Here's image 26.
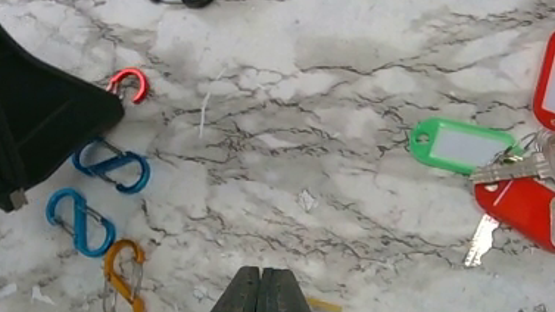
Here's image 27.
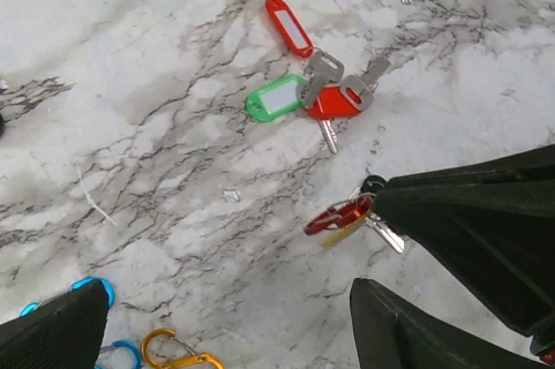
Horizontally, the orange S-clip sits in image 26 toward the left.
